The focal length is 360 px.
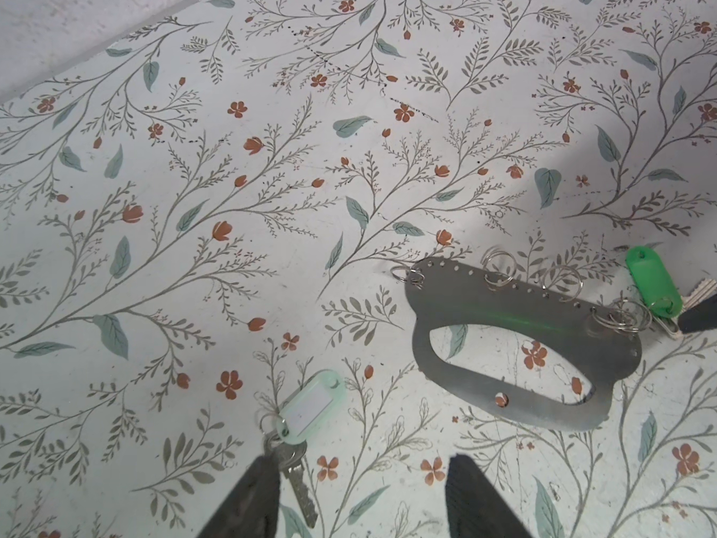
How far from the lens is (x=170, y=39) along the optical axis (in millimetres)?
342

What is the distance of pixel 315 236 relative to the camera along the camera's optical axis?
265 mm

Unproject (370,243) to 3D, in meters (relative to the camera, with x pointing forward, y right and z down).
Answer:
(0.261, 0.008, -0.017)

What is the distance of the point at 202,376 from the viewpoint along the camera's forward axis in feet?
0.774

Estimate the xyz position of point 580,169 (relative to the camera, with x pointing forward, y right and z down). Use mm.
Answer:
(273, 170, -71)

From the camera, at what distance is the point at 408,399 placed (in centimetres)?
22.4

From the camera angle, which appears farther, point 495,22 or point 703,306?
point 495,22

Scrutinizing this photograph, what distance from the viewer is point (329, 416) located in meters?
0.223

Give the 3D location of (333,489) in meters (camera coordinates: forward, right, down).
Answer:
(0.210, -0.014, 0.121)

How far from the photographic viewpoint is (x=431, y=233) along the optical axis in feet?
0.858

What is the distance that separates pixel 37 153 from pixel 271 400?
0.284 meters

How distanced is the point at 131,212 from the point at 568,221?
0.329m

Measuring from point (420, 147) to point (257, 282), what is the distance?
0.160 meters

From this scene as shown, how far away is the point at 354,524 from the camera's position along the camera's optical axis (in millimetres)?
203

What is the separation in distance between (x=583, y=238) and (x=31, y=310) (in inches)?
15.64

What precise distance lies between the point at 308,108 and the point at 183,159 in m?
0.110

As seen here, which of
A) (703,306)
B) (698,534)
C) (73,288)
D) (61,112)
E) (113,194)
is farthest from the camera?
(61,112)

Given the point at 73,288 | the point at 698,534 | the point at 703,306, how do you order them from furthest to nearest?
the point at 73,288, the point at 698,534, the point at 703,306

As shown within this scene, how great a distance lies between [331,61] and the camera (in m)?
0.322

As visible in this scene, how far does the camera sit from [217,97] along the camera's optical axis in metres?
0.315

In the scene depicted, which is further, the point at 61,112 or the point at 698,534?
the point at 61,112

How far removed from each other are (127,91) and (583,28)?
41.3cm

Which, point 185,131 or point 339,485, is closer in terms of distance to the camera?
point 339,485
